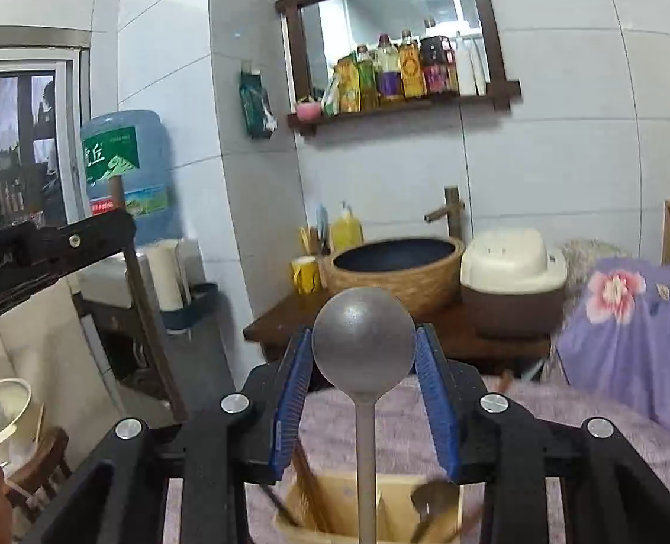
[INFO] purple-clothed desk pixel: <622, 414>
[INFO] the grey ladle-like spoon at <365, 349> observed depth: 12.0 cm
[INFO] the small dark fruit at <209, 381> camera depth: not in the image
